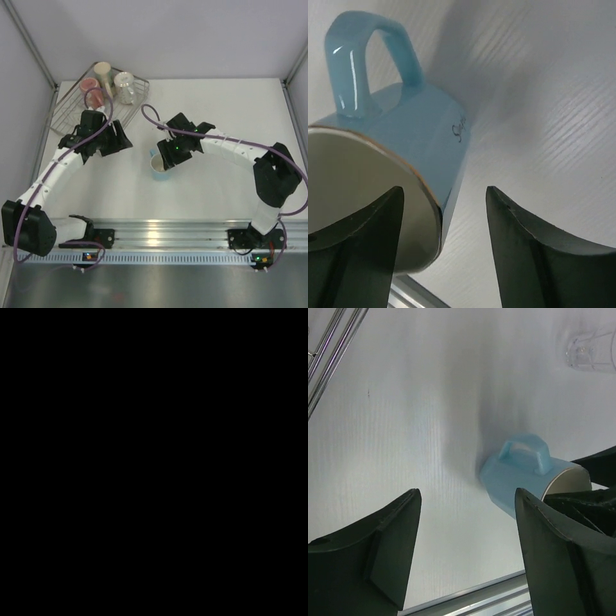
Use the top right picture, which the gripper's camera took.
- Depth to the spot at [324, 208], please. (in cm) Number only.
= 12.8
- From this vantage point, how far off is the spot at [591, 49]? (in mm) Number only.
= 160
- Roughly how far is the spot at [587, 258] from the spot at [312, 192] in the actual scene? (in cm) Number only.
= 12.4
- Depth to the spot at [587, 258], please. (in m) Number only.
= 0.044
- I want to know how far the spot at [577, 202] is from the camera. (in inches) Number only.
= 8.1
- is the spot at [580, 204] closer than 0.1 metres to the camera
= no
